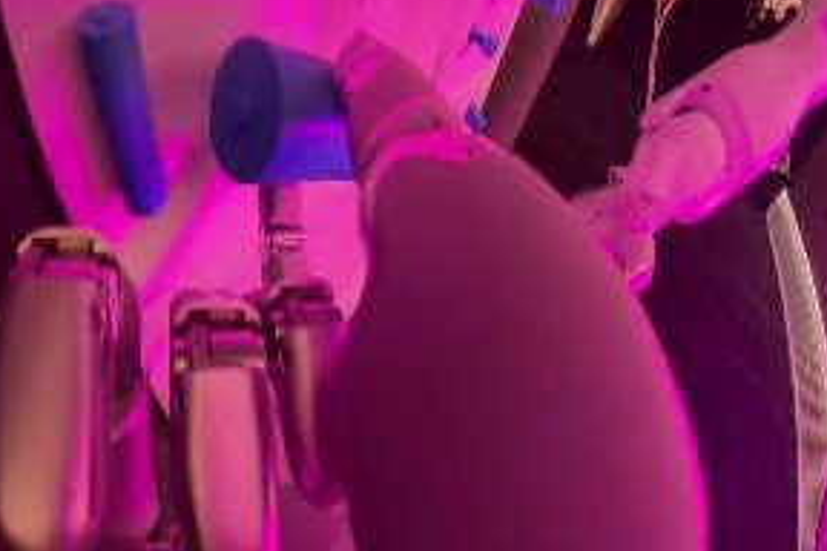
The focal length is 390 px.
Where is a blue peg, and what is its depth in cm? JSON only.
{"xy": [122, 104], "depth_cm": 7.8}
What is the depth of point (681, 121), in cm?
30.3
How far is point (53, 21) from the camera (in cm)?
6.5
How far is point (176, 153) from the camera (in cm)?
12.0
